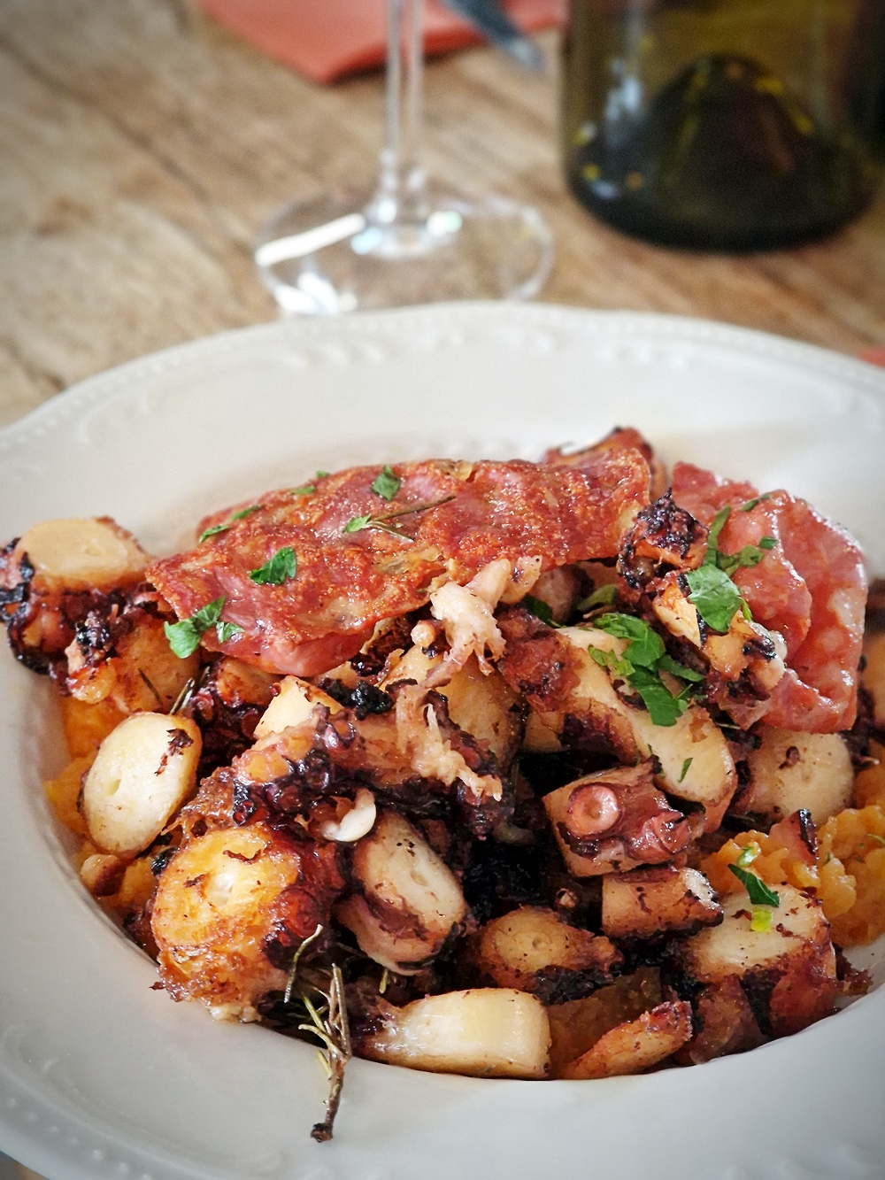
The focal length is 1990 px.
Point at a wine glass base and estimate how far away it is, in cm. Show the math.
Position in the image: (402, 251)
Opposite edges: (255, 258), (552, 247)
Apparent size = sqrt((552 - 255)**2 + (258 - 247)**2) = 297 px
Physical size ~ 8.5 cm
Distance = focal length * physical size / apparent size = 1990 * 8.5 / 297 = 57.0 cm
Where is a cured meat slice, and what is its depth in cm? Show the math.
Position in the image: (392, 546)
Opposite edges: (173, 603), (647, 479)
Apparent size = sqrt((647 - 173)**2 + (603 - 479)**2) = 490 px
Physical size ~ 8.6 cm
Distance = focal length * physical size / apparent size = 1990 * 8.6 / 490 = 34.9 cm
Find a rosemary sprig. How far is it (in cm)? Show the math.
Position in the image: (324, 1029)
Opposite edges: (317, 928), (331, 1137)
Apparent size = sqrt((331 - 317)**2 + (1137 - 928)**2) = 209 px
Physical size ~ 3.2 cm
Distance = focal length * physical size / apparent size = 1990 * 3.2 / 209 = 30.5 cm
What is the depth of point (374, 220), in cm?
57.7
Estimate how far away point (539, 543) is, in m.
0.34
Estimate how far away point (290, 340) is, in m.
0.44
